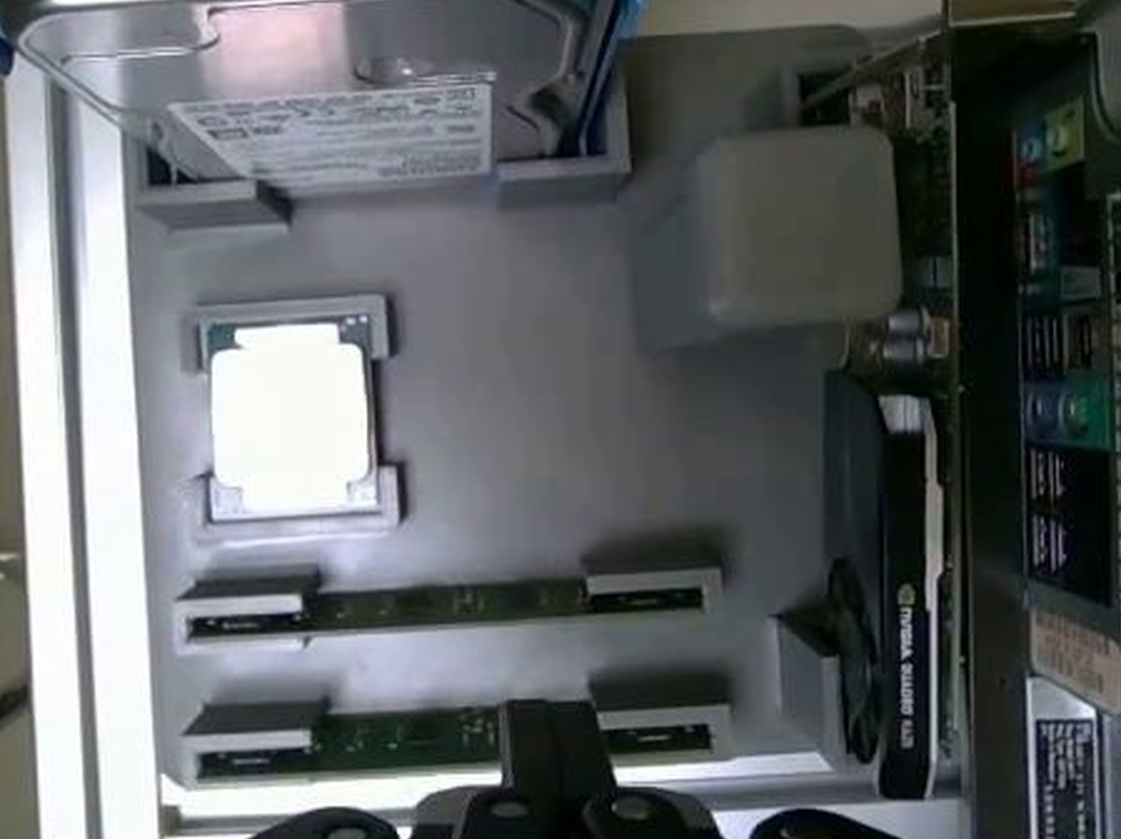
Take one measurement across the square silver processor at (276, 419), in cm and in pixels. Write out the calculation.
Actual size ≈ 4.5 cm
Edge pixels: (209, 424), (374, 413)
Apparent size = sqrt((374 - 209)^2 + (424 - 413)^2) = 165 px
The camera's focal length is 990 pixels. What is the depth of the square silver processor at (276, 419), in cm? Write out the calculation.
Depth = focal length * actual size / apparent size = 990 * 4.5 / 165 = 27.0 cm
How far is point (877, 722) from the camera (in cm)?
21.5
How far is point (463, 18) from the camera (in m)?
0.153
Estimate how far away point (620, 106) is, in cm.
24.3
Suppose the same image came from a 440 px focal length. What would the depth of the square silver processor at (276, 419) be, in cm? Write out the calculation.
Depth = focal length * actual size / apparent size = 440 * 4.5 / 165 = 12.0 cm
